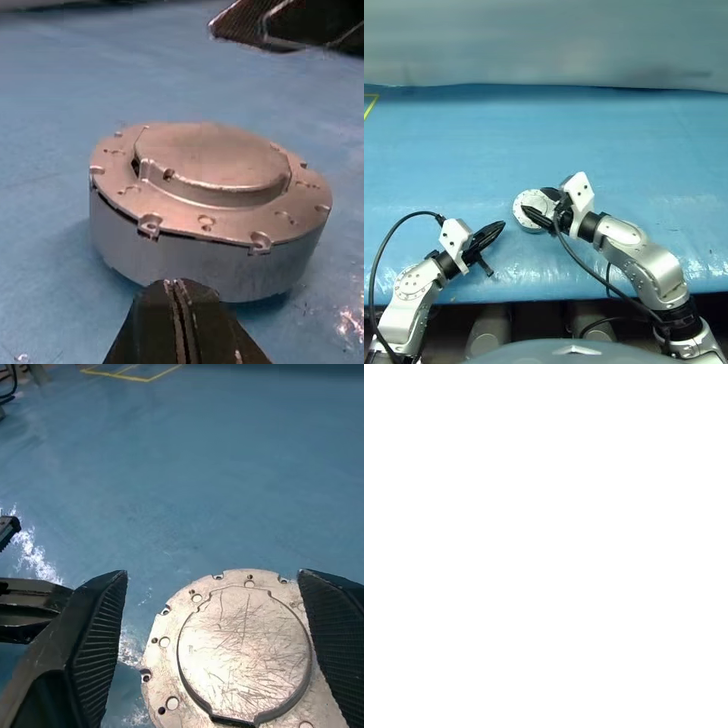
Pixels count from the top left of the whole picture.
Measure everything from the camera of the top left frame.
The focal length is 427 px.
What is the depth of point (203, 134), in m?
0.177
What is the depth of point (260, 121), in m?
0.318
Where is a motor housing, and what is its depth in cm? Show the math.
Location: (209, 256)
Opposite edges: (89, 187), (322, 231)
Apparent span = sqrt((322 - 89)^2 + (231 - 187)^2) = 237 px
Real span: about 8.5 cm
Depth = focal length * real span / apparent span = 427 * 8.5 / 237 = 15.3 cm
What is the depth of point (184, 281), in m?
0.091
